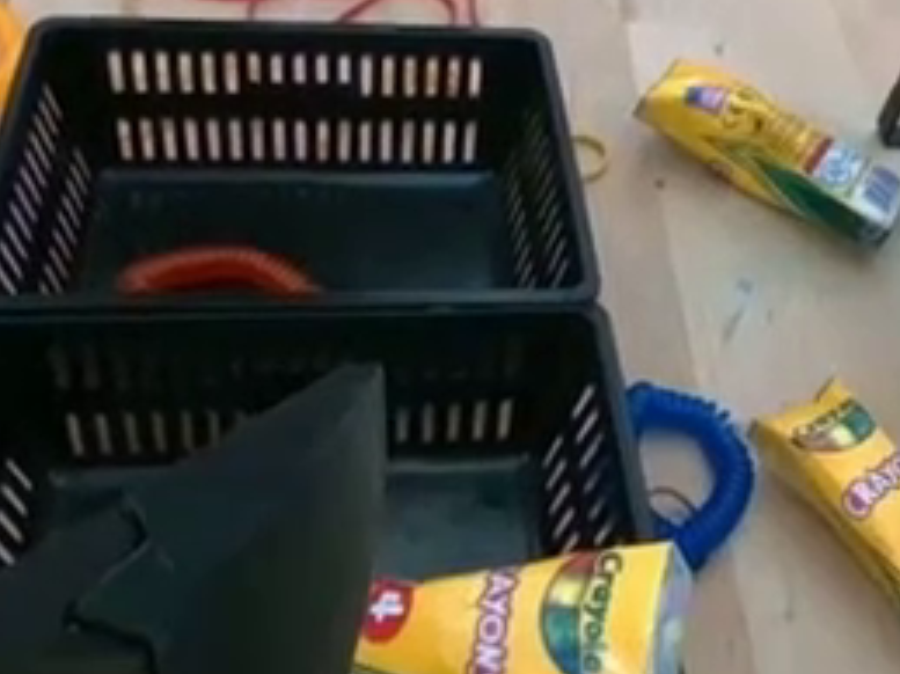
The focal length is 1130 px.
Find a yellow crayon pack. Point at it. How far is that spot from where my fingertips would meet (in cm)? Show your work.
Where the fingertips would meet: pixel (650, 407), depth ≈ 10.9 cm
Yellow crayon pack: pixel (780, 158), depth ≈ 38.2 cm
Ahead = object depth - fingertip depth = 38.2 - 10.9 = 27.3 cm
Right of the fingertips ≈ 7.0 cm
Down from the fingertips ≈ -3.8 cm
Straight-line distance = √(ahead² + right² + down²) = √(27.3² + 7.0² + (-3.8)²) = 28.4 cm
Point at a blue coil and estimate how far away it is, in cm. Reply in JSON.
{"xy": [679, 415], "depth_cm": 32.3}
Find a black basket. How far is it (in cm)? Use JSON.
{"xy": [352, 147], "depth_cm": 37.0}
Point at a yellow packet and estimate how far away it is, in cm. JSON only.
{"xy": [529, 647], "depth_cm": 21.5}
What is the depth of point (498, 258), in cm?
35.9
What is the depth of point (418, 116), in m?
0.37
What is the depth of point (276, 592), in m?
0.08
